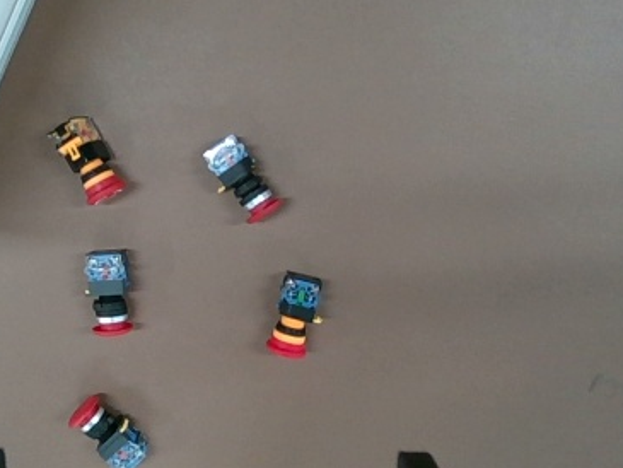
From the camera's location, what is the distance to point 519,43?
610 millimetres

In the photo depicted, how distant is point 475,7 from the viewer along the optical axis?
0.60 metres

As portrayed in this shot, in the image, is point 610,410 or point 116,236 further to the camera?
point 610,410

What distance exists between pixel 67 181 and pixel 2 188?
0.06 metres

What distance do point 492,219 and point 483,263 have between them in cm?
4.3

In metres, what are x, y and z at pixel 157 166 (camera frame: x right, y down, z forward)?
(-0.143, -0.062, 0.602)

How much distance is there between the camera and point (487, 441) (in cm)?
67.3

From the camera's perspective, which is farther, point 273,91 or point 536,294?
point 536,294

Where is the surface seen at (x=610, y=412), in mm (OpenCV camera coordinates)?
(291, 175, 677)

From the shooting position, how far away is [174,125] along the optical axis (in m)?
0.60

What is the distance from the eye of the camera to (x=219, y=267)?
0.62 m

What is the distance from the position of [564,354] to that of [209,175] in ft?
1.25

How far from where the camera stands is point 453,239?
636mm

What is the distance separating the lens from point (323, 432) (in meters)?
0.66

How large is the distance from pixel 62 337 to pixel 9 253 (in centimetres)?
9.5

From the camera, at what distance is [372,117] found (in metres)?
0.61

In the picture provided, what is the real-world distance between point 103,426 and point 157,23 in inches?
15.01

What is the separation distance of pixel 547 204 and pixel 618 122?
0.314ft

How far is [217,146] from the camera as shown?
1.979ft

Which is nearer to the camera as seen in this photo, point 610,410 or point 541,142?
point 541,142

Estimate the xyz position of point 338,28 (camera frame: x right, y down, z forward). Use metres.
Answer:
(0.023, -0.183, 0.594)
